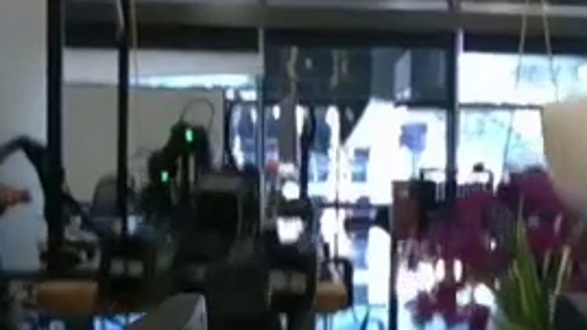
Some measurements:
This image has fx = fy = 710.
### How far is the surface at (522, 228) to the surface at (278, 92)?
~4.31 m

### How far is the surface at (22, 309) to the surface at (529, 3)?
~3.95 m

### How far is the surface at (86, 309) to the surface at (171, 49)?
~3.27 m

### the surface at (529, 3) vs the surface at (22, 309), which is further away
The surface at (529, 3)

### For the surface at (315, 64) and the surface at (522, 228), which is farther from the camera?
The surface at (315, 64)

